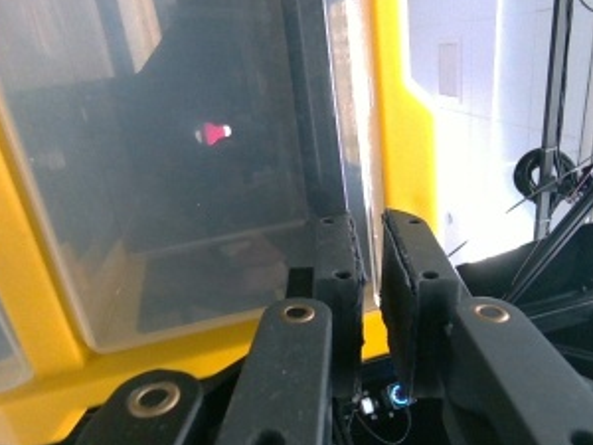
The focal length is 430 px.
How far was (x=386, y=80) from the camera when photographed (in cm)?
8.2

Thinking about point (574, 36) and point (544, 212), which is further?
point (544, 212)

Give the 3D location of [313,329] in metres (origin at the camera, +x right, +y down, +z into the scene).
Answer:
(0.003, 0.016, 0.066)

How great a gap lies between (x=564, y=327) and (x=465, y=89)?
3.727ft

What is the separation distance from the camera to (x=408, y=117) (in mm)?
85

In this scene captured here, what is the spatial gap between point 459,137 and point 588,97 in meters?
0.730

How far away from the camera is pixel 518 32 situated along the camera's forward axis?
1.500m

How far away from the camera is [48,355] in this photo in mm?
102

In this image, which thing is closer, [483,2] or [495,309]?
[495,309]

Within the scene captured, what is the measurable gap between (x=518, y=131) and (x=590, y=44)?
0.400 meters

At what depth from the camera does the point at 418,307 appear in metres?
0.073

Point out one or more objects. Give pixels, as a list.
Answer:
- drawer [157, 131]

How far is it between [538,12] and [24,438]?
1.723 m

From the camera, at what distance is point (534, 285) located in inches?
51.56

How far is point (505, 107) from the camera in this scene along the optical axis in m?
1.648

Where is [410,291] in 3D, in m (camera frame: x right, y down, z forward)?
(0.020, 0.012, 0.075)

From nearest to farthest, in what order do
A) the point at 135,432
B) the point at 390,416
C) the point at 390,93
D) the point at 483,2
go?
1. the point at 135,432
2. the point at 390,93
3. the point at 390,416
4. the point at 483,2

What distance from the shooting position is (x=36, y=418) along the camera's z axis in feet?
0.356
